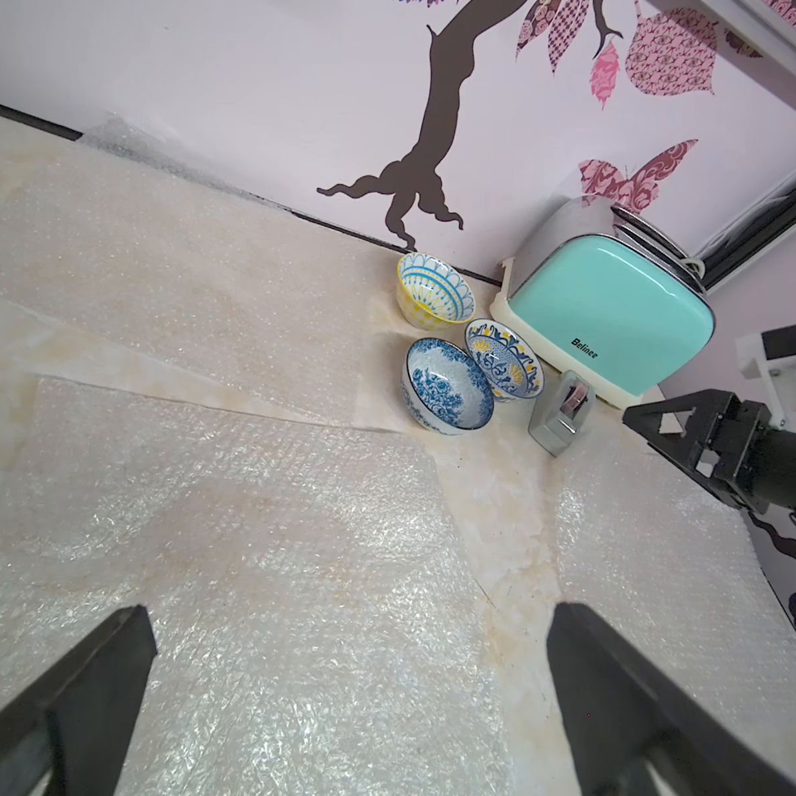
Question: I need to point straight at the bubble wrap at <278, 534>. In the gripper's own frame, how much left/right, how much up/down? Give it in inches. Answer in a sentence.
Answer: The in-plane displacement from the gripper axis to the bubble wrap at <278, 534> amounts to 2.2 in left and 7.4 in down.

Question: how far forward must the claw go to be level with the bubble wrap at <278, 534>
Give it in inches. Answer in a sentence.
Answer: Moving straight along its axis, the tool tip reaches the level of the bubble wrap at <278, 534> after 8.7 in.

